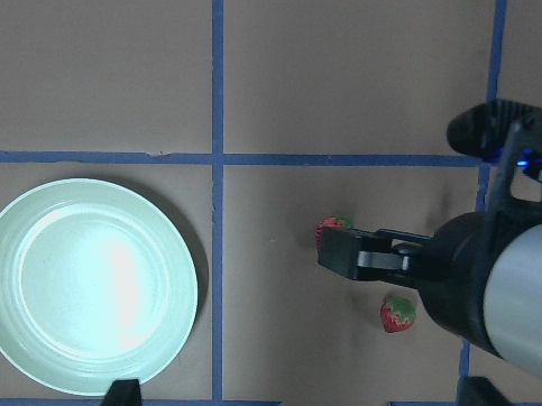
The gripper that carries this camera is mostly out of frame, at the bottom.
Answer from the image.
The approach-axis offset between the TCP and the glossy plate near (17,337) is 31.2 cm.
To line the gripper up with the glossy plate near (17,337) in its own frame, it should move 24.5 cm to the left and 9.5 cm down.
